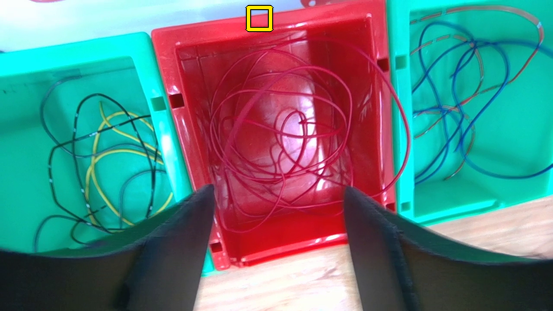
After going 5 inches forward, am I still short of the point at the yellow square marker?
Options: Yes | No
No
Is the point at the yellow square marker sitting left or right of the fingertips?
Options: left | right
left
